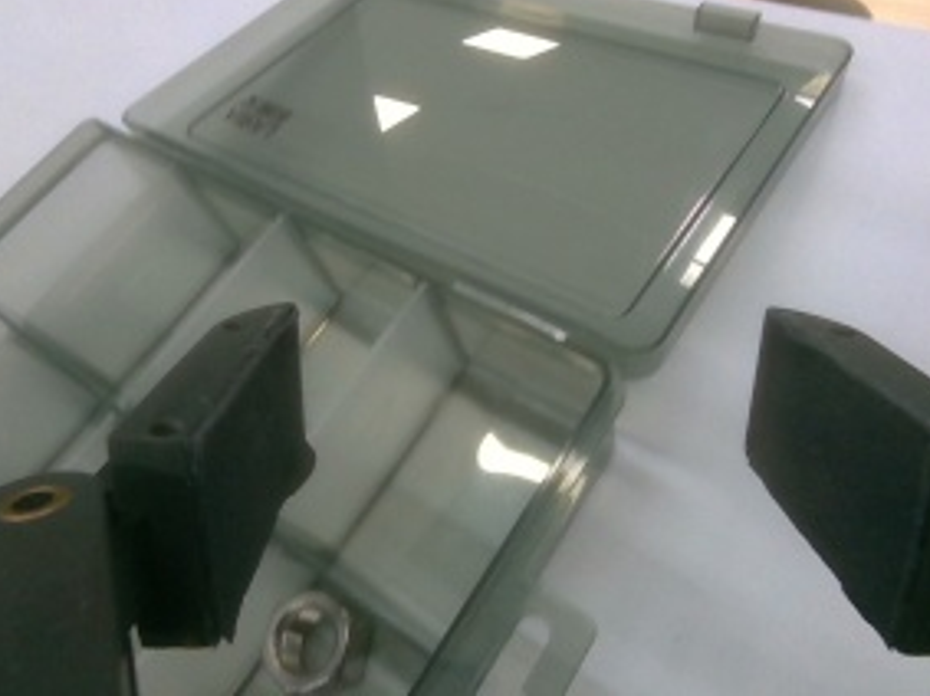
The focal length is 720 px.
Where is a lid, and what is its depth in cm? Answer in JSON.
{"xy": [537, 129], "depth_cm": 23.6}
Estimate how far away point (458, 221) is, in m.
0.224
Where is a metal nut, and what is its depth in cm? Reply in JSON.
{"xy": [320, 638], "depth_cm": 16.2}
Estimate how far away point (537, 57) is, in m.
0.254
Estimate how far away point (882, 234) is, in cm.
18.9
